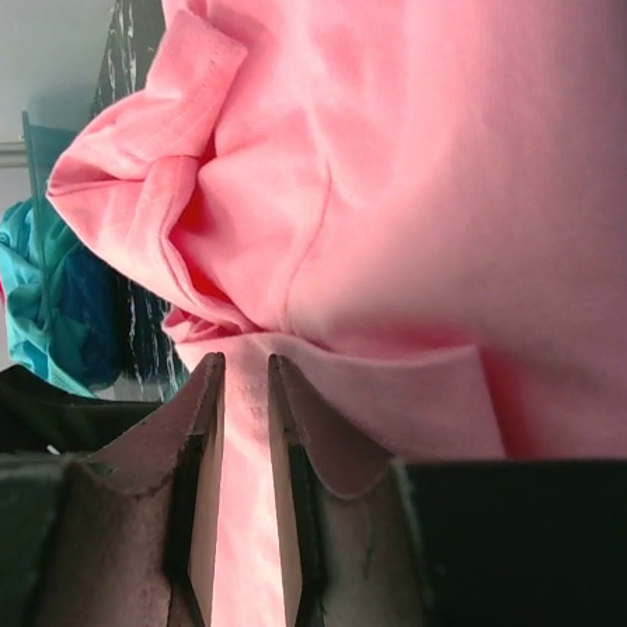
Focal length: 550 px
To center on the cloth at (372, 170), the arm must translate right.
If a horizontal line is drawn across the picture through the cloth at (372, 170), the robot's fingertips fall below it.
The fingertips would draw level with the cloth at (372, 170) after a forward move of 0.5 inches.
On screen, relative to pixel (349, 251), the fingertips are lower.
